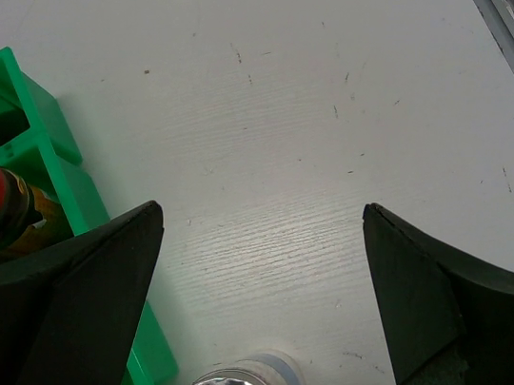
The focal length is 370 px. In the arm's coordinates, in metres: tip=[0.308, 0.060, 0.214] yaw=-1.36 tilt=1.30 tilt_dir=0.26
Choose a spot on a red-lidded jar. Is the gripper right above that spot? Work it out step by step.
Red-lidded jar: pixel (18, 221)
Going straight down, the gripper lands at: (303, 277)
Offset right in the picture ≈ -0.198 m
Offset up in the picture ≈ 0.026 m
Picture right, in the arm's axes = (cos(yaw), sin(yaw)) = (cos(-1.36), sin(-1.36)) = (0.209, -0.978)
Picture up, in the arm's axes = (-sin(yaw), cos(yaw)) = (0.978, 0.209)
Move = offset right * picture right + offset up * picture up = -0.198 * (0.209, -0.978) + 0.026 * (0.978, 0.209) = (-0.016, 0.199) m
Goal = tip + move = (0.308, 0.060) + (-0.016, 0.199) = (0.292, 0.259) m
Distance to move = sqrt((-0.016)^2 + 0.199^2) = 0.200 m
Lined up (within 0.02 m)? 0.200 >= 0.02, so no
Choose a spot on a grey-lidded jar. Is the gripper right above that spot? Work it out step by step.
Grey-lidded jar: pixel (260, 377)
Going straight down, the gripper lands at: (303, 277)
Offset right in the picture ≈ -0.012 m
Offset up in the picture ≈ -0.066 m
Picture right, in the arm's axes = (cos(yaw), sin(yaw)) = (cos(-1.36), sin(-1.36)) = (0.209, -0.978)
Picture up, in the arm's axes = (-sin(yaw), cos(yaw)) = (0.978, 0.209)
Move = offset right * picture right + offset up * picture up = -0.012 * (0.209, -0.978) + (-0.066) * (0.978, 0.209) = (-0.067, -0.002) m
Goal = tip + move = (0.308, 0.060) + (-0.067, -0.002) = (0.241, 0.058) m
Distance to move = sqrt((-0.067)^2 + (-0.002)^2) = 0.067 m
Lined up (within 0.02 m)? 0.067 >= 0.02, so no
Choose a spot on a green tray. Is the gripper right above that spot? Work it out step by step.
Green tray: pixel (35, 147)
Going straight down, the gripper lands at: (303, 277)
Offset right in the picture ≈ -0.231 m
Offset up in the picture ≈ 0.103 m
Picture right, in the arm's axes = (cos(yaw), sin(yaw)) = (cos(-1.36), sin(-1.36)) = (0.209, -0.978)
Picture up, in the arm's axes = (-sin(yaw), cos(yaw)) = (0.978, 0.209)
Move = offset right * picture right + offset up * picture up = -0.231 * (0.209, -0.978) + 0.103 * (0.978, 0.209) = (0.052, 0.247) m
Goal = tip + move = (0.308, 0.060) + (0.052, 0.247) = (0.360, 0.307) m
Distance to move = sqrt(0.052^2 + 0.247^2) = 0.252 m
Lined up (within 0.02 m)? 0.252 >= 0.02, so no
